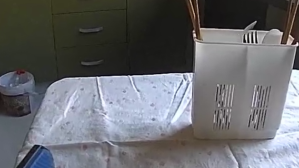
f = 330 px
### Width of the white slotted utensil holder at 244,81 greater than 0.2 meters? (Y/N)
N

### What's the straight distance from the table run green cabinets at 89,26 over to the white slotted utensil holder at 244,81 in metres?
Looks like 1.69 meters.

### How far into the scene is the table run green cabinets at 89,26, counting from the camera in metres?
The table run green cabinets at 89,26 sits about 1.97 meters away.

